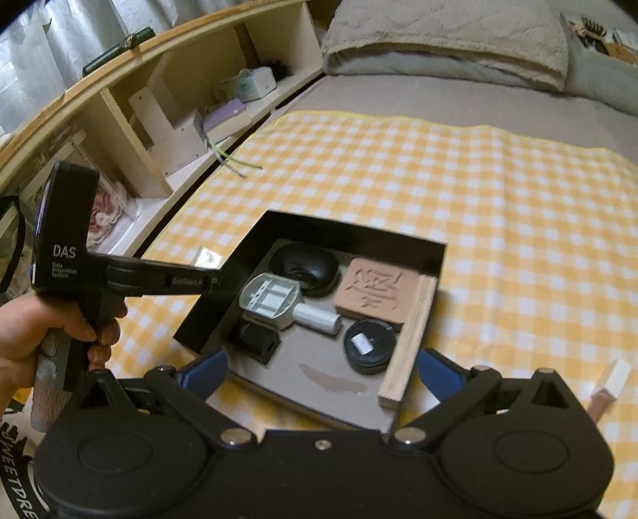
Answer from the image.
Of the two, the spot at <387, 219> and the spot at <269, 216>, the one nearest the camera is the spot at <269, 216>.
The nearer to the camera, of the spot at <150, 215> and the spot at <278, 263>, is the spot at <278, 263>.
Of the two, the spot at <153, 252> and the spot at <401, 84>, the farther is the spot at <401, 84>.
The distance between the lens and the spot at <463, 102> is 545mm.
